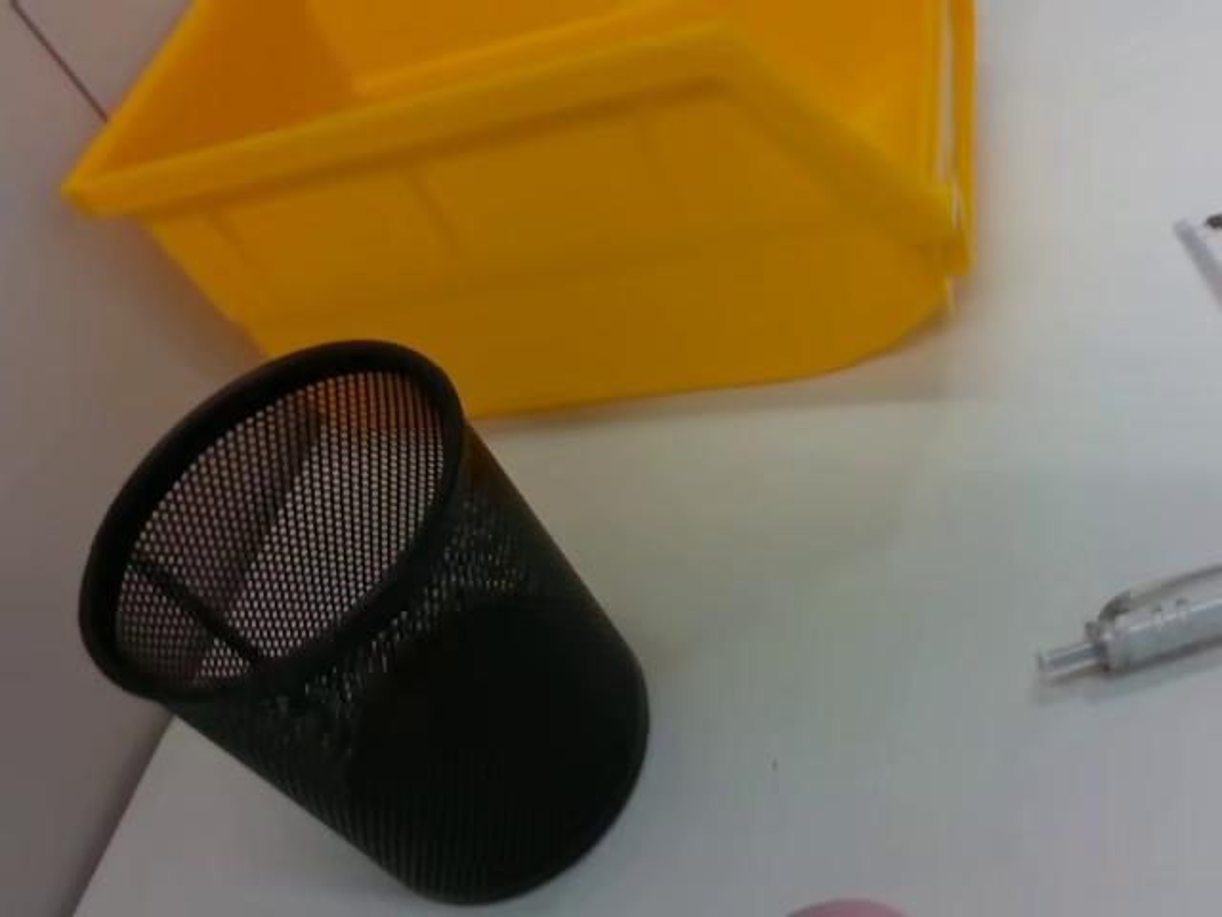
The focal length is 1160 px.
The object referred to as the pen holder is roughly 13 cm long.
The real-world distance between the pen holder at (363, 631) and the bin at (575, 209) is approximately 13 cm.
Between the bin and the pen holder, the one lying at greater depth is the bin.
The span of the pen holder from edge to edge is 8 cm.
